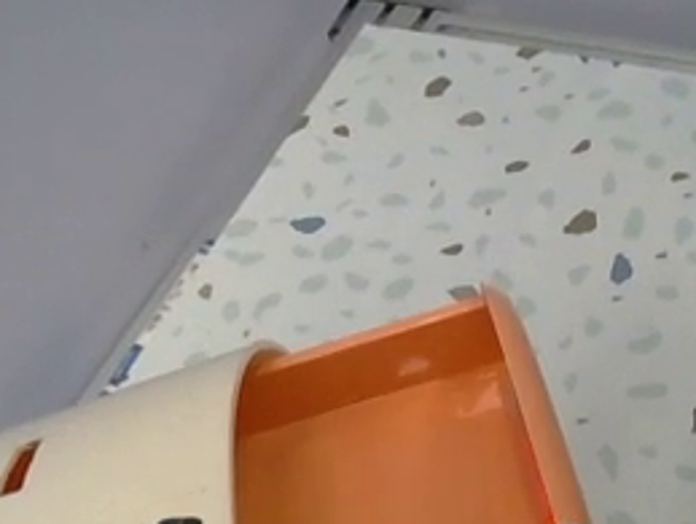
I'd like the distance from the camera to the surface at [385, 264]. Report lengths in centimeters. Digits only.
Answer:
58.3
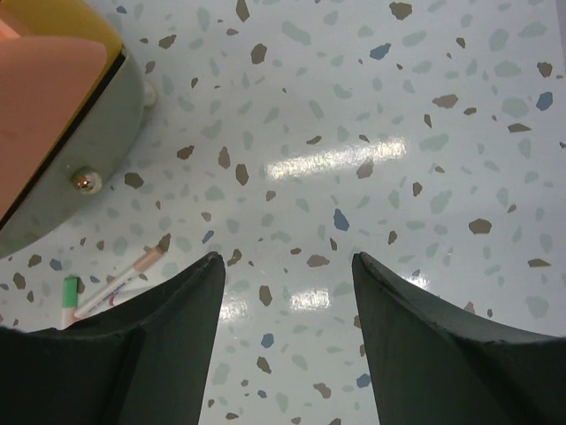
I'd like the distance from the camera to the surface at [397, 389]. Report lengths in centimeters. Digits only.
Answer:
8.9
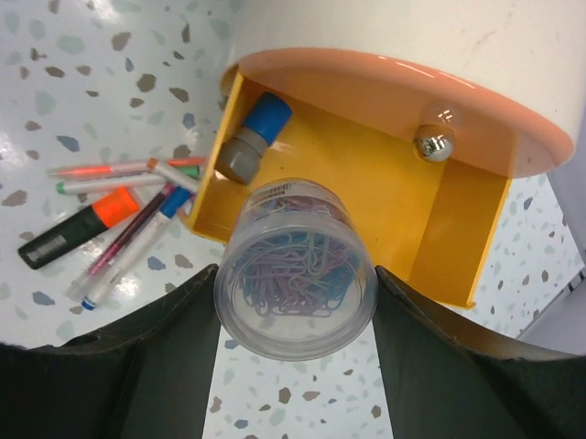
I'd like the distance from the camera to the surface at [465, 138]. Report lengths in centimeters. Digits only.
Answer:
20.6
